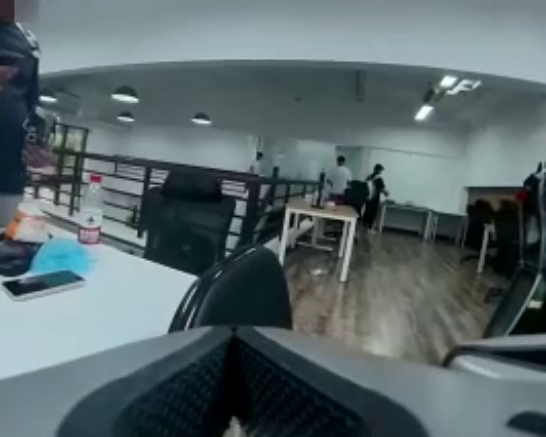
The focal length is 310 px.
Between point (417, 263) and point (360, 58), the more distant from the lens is point (417, 263).
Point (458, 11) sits 2.25m from the camera.
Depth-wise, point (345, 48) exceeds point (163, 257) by 0.94m.
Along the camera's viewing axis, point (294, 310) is 2.53m out.
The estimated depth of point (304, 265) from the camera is 3.83m.
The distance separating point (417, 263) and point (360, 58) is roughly 3.31m.
